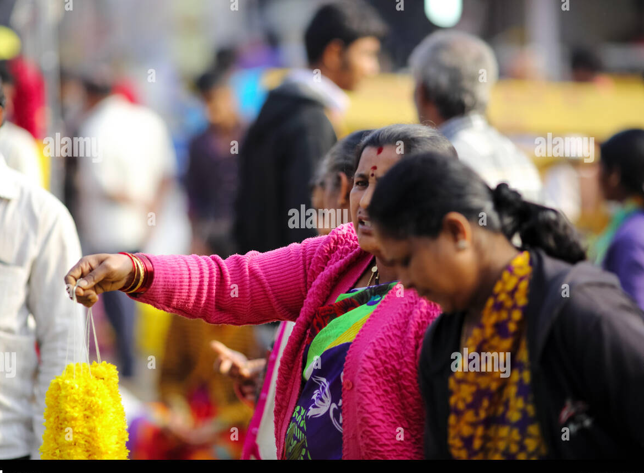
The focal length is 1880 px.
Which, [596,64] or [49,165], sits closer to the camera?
[49,165]

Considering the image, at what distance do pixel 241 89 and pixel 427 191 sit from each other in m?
15.2

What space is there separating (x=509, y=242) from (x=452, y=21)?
19276 mm

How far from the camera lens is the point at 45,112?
14883mm

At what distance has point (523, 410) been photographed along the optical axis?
361 cm

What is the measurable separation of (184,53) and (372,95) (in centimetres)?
1004

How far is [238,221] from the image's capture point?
9804 mm

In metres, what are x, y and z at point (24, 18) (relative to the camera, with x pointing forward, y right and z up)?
(17.02, -2.70, 1.98)

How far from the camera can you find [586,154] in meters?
15.3

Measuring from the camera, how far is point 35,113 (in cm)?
1440

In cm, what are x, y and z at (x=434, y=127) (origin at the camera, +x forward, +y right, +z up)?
(528, 32, 31)

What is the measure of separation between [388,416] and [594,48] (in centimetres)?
2020

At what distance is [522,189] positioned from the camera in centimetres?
781

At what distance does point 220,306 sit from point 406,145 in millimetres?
779

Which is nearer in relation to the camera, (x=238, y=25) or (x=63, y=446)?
(x=63, y=446)

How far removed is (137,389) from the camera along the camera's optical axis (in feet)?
45.6

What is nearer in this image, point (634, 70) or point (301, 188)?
point (301, 188)

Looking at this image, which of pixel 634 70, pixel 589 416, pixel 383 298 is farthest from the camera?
pixel 634 70

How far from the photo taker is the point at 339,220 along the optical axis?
6590 millimetres

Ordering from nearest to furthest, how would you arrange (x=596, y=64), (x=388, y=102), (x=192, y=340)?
(x=192, y=340)
(x=388, y=102)
(x=596, y=64)

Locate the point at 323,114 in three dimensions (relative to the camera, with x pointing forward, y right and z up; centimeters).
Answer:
(905, 1, 59)

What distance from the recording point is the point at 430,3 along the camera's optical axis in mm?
21594

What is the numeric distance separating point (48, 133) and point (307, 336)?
1025cm
